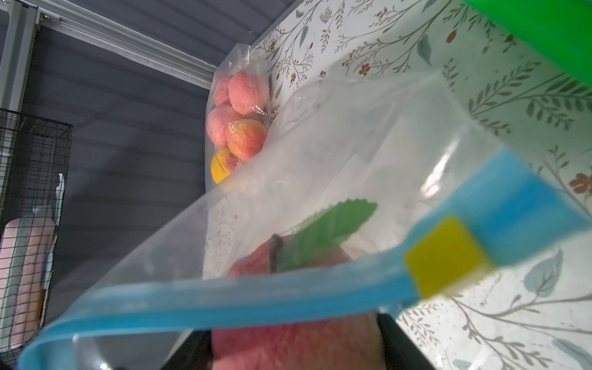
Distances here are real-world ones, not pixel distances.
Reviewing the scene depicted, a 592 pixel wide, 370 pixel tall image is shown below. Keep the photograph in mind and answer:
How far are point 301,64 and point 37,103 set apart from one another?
0.519m

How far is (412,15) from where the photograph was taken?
248 millimetres

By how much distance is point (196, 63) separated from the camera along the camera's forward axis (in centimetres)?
64.7

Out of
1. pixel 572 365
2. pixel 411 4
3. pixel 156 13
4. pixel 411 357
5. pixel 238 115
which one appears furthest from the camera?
pixel 156 13

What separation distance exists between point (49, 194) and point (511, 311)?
2.297 feet

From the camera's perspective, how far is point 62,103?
505mm

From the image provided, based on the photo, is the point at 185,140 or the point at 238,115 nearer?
the point at 238,115

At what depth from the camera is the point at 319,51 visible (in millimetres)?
357

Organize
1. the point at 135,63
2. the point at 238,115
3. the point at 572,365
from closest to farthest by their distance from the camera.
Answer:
the point at 572,365, the point at 238,115, the point at 135,63

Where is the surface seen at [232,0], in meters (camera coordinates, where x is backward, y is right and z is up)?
(-0.453, -0.117, 0.317)

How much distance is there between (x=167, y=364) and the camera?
0.226 ft

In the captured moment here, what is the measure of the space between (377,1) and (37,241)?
55.3cm

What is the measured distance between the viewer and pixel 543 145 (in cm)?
16.3

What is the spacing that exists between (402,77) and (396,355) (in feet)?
0.795

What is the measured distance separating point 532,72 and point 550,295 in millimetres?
143

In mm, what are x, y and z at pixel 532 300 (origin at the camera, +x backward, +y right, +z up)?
(-158, 159, -72)

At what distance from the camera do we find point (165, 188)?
0.619 meters

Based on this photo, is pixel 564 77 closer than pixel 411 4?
Yes

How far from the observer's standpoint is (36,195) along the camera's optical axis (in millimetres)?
466

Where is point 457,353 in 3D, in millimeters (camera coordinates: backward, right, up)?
(-187, 127, -124)

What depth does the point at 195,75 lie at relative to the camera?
2.173 feet

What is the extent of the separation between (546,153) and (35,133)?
2.400 ft

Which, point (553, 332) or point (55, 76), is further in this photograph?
point (55, 76)
